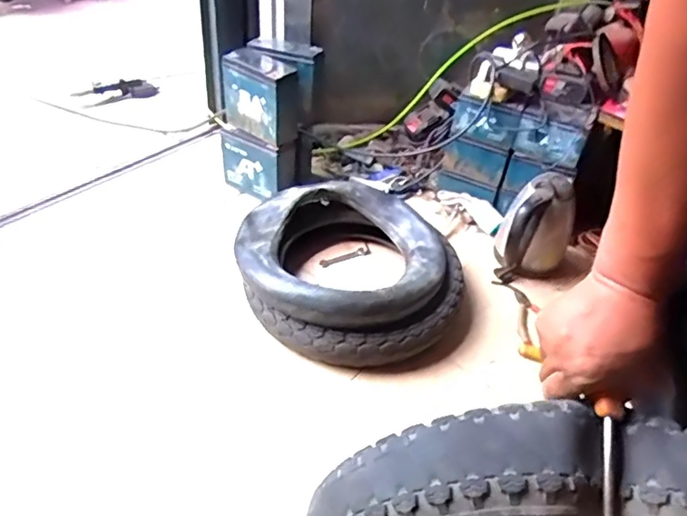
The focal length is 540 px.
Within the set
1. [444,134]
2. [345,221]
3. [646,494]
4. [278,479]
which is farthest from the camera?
[444,134]

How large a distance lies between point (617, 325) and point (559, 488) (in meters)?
0.142

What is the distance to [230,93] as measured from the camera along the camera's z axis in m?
1.270

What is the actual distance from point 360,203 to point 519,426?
0.800 meters

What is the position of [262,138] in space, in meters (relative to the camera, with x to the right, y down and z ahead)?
(-0.191, -0.282, 1.277)

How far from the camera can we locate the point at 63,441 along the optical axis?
2.875ft

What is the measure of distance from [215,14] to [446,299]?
3.712 ft

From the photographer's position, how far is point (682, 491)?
42.7cm

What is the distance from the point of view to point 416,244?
114.6 cm

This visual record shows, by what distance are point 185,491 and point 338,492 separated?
0.500 meters

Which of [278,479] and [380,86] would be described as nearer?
[278,479]

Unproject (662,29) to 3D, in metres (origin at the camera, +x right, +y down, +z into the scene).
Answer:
(0.193, -0.138, 0.326)

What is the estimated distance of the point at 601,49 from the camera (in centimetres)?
129.8

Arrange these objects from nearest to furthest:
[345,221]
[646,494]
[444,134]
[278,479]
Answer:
[646,494] → [278,479] → [345,221] → [444,134]

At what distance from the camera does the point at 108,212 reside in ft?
4.457

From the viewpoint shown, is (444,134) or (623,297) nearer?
(623,297)

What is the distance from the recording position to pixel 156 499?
81.8cm

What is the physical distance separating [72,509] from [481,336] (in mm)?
761

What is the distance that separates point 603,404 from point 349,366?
22.30 inches

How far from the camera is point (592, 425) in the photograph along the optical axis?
46.8 cm

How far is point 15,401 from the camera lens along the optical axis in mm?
937

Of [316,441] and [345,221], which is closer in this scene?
[316,441]

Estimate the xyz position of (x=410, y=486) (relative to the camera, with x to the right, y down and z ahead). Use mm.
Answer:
(55, 188, 446)
